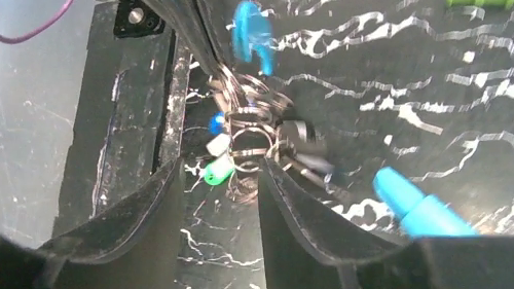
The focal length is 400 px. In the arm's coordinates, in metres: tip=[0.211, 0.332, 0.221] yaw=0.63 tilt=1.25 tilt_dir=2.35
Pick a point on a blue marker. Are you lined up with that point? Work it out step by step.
Blue marker: pixel (424, 216)
Spot straight below the gripper: (329, 220)
Gap right in the image ≈ 0.069 m
Gap up in the image ≈ -0.003 m
Image right, in the arm's axes = (cos(yaw), sin(yaw)) = (cos(0.63), sin(0.63)) = (0.808, 0.589)
Image up, in the arm's axes = (-sin(yaw), cos(yaw)) = (-0.589, 0.808)
Move = gap right × image right + gap up × image up = 0.069 × (0.808, 0.589) + (-0.003) × (-0.589, 0.808) = (0.058, 0.038) m
Target = tip + move = (0.211, 0.332) + (0.058, 0.038) = (0.269, 0.370) m
Distance to move = √(0.058² + 0.038²) = 0.069 m
Lined up (within 0.02 m)? 0.069 ≥ 0.02, so no
